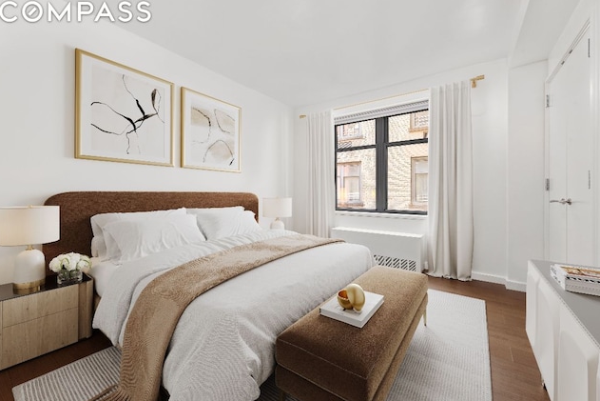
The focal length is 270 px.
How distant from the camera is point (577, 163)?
6.76 ft

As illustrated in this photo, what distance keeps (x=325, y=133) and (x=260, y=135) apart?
1.07 metres

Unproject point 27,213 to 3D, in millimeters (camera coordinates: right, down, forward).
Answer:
(-1765, 85, 1725)

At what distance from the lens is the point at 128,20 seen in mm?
2420

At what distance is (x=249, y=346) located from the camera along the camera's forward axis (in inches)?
46.0

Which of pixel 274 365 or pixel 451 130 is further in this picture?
pixel 451 130

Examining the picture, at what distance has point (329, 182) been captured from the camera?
4.39 meters

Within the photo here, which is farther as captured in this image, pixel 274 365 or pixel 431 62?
pixel 431 62

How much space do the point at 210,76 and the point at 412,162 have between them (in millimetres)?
2966

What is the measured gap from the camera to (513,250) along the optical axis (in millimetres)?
2957

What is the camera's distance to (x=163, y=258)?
1835 millimetres

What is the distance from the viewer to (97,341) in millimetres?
1973

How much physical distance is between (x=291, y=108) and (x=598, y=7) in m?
3.72

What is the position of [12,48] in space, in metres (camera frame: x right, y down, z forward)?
(-2.10, -1.11, 1.95)

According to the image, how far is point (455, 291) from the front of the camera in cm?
292

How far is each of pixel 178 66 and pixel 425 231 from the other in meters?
3.69

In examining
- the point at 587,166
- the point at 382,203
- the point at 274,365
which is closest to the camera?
the point at 274,365

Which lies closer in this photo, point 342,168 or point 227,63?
point 227,63

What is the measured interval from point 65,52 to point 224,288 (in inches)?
94.3

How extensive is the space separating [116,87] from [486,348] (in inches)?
146

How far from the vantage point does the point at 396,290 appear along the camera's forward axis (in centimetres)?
170

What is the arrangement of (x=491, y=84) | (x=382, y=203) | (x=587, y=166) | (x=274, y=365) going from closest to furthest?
1. (x=274, y=365)
2. (x=587, y=166)
3. (x=491, y=84)
4. (x=382, y=203)

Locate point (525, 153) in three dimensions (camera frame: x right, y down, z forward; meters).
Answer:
(2.41, -0.50, 2.88)
